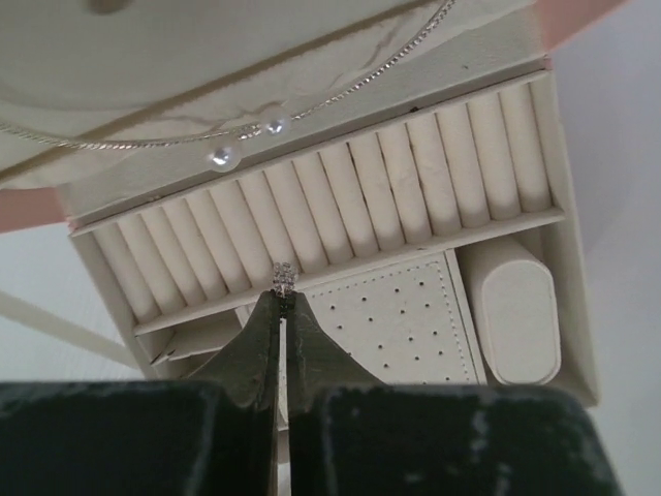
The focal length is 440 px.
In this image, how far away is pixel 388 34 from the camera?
139 millimetres

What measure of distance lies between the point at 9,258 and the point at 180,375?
170 millimetres

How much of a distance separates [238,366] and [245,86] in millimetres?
94

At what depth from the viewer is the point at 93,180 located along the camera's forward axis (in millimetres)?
199

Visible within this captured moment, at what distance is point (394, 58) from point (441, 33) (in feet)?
0.105

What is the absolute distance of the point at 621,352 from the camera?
315mm

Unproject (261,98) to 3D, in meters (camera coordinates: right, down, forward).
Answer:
(-0.023, -0.050, 0.147)

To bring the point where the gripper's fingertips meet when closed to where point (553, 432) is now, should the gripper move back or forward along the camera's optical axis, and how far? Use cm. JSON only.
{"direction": "back", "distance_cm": 11.5}

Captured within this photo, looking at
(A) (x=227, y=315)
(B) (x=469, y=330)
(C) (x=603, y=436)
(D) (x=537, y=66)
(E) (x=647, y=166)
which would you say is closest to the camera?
(D) (x=537, y=66)

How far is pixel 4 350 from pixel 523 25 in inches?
16.06

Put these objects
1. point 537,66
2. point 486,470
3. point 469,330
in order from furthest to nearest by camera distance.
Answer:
point 469,330 > point 537,66 > point 486,470

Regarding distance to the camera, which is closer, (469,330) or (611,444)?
(469,330)

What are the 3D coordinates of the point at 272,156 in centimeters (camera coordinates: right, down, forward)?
(-2.6, -4.0, 19.4)

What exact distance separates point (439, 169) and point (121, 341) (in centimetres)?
18.3

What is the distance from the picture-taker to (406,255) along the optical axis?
213 mm

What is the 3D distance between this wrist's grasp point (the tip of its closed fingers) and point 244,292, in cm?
8.5

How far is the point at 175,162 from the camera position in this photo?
0.195m

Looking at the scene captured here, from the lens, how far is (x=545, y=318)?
0.699 feet

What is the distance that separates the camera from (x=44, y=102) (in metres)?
0.109

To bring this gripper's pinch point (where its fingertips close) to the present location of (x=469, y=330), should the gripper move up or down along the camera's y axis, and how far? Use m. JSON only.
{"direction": "down", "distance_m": 0.022}

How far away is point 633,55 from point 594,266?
4.79 inches

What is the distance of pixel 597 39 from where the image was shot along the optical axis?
0.807 feet

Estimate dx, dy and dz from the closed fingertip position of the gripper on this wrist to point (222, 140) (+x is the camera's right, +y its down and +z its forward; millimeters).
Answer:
(-23, -57, 7)

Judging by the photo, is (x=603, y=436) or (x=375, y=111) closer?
(x=375, y=111)

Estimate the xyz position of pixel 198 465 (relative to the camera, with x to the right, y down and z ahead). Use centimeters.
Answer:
(-0.9, 1.5, 3.0)

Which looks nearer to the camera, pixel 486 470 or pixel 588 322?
pixel 486 470

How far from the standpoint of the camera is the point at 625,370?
321 millimetres
